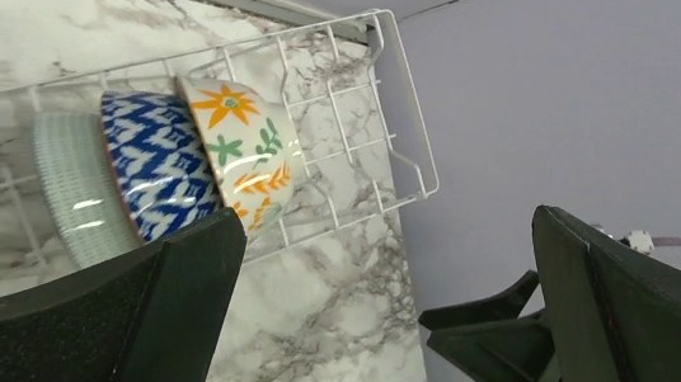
**If only the cream floral ceramic bowl at <247, 132> can move, must it move right to line up with the gripper?**
yep

**Does the blue bowl at <156, 154> sit left of your fingertips?**
yep

